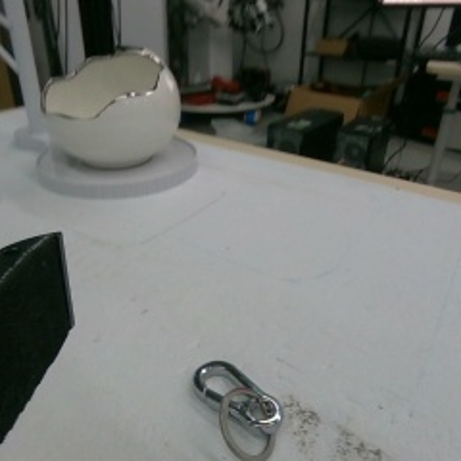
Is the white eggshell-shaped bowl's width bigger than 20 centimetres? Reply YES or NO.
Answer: NO
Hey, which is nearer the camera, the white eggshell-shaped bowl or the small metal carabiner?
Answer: The small metal carabiner is closest.
